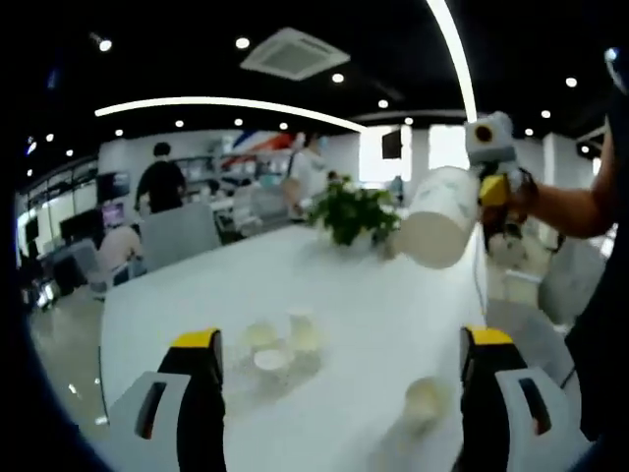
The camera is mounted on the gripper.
Prompt: What distance separates the single cup at [425, 396] from the camera?
Response: Looking through the camera, the single cup at [425, 396] is about 21.2 centimeters away.

Prompt: What distance separates pixel [262, 247] from the camera?
Response: Looking through the camera, pixel [262, 247] is about 103.1 centimeters away.

Prompt: What distance separates pixel [448, 237] from the camera?
Response: Looking through the camera, pixel [448, 237] is about 12.9 centimeters away.

